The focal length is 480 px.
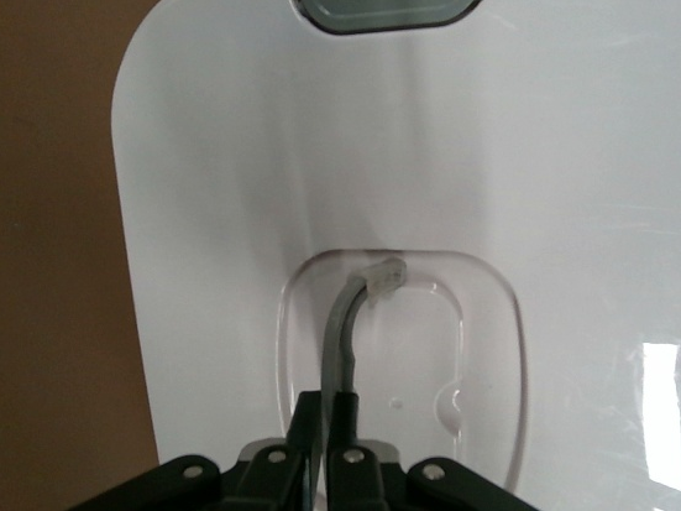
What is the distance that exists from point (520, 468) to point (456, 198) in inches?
5.93

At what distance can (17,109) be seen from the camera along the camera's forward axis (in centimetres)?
33.7

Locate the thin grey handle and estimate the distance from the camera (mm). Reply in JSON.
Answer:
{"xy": [345, 342], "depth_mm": 190}

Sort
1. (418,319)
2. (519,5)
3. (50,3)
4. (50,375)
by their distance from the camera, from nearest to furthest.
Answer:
1. (519,5)
2. (418,319)
3. (50,3)
4. (50,375)

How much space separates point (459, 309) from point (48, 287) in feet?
1.007

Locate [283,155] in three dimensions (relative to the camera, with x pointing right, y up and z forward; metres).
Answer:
(-0.030, 0.053, 0.257)

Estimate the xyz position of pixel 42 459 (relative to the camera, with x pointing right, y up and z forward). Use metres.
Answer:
(-0.252, -0.173, 0.410)

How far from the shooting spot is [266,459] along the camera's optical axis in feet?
0.387

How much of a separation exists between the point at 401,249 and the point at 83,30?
246 mm

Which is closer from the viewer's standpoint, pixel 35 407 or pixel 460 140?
pixel 460 140

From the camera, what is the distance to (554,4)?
0.656 ft

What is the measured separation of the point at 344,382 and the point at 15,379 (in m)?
0.343

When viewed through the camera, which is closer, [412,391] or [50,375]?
[412,391]

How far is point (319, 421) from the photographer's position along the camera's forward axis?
0.148 meters

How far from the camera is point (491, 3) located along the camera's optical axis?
0.206m

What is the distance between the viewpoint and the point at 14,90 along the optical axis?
13.13 inches

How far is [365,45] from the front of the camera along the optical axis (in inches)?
8.87

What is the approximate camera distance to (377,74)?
22.8 centimetres
